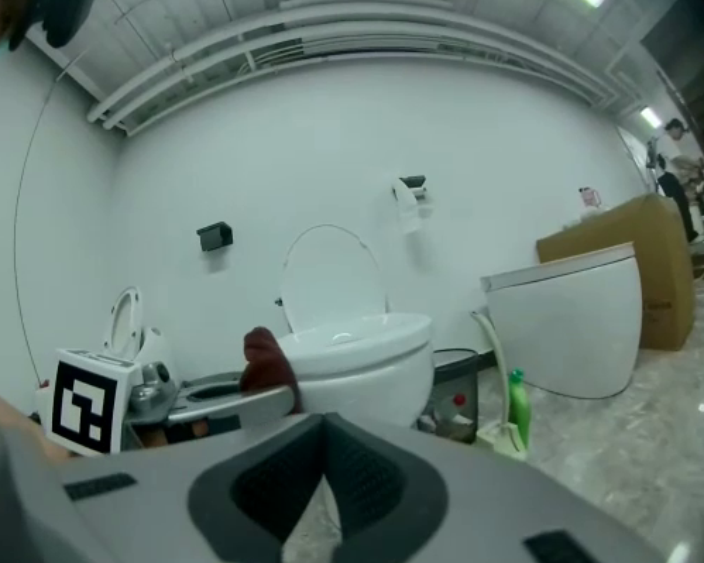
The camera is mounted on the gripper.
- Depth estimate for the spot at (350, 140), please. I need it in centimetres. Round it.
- 127 cm
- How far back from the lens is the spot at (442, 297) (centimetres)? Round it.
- 113 cm
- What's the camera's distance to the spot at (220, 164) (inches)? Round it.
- 47 in
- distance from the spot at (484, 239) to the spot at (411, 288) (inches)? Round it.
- 23 in
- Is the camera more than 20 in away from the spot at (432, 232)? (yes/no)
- yes
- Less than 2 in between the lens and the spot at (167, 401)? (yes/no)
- no
